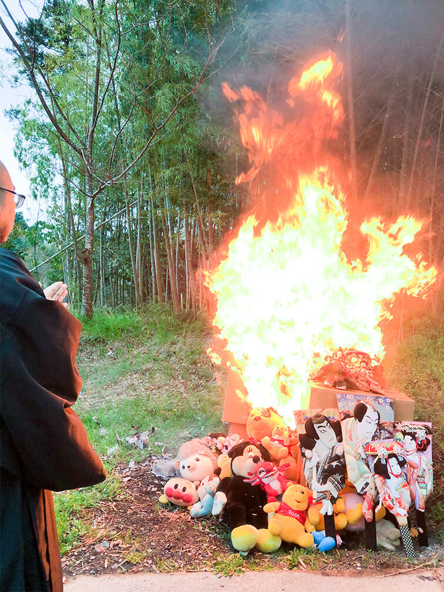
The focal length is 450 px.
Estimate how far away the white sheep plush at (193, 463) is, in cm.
283.2
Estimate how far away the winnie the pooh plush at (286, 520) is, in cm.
233.2
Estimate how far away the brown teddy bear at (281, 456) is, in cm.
281.2
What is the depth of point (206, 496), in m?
2.561
